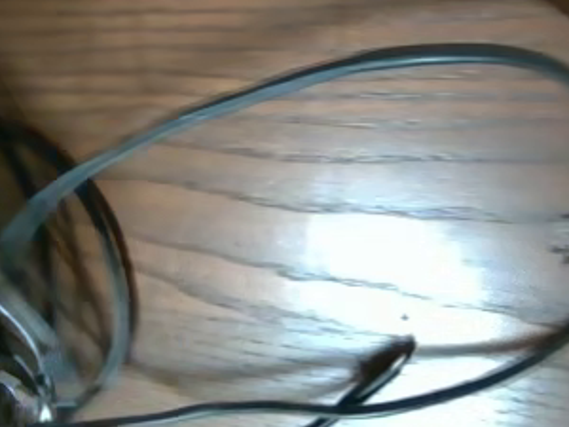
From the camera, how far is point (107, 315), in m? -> 0.255 meters
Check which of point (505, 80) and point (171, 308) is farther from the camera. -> point (171, 308)
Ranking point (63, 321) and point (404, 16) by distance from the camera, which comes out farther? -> point (63, 321)
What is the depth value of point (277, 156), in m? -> 0.195 meters
